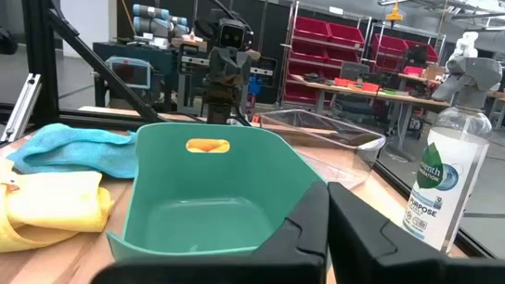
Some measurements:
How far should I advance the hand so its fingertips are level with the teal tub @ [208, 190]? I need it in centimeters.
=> 28.9 cm forward.
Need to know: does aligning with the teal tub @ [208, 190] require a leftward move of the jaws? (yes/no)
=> yes
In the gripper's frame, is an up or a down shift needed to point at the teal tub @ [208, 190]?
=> Down.
